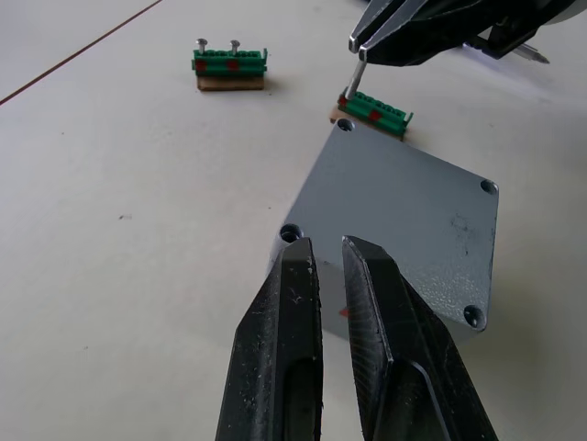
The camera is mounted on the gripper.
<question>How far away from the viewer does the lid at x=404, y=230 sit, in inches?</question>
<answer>Its depth is about 5.3 inches.</answer>
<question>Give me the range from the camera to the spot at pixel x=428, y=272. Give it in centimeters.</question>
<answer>Its depth is about 12.8 centimeters.</answer>
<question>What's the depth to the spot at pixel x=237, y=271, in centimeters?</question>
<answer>I'd say 17.3 centimeters.</answer>
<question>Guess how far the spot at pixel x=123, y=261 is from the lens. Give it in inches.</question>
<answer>Its depth is about 6.5 inches.</answer>
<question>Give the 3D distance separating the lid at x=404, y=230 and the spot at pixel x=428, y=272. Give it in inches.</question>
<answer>My estimate is 0.7 inches.</answer>
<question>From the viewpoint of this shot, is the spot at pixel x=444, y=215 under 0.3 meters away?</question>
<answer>yes</answer>
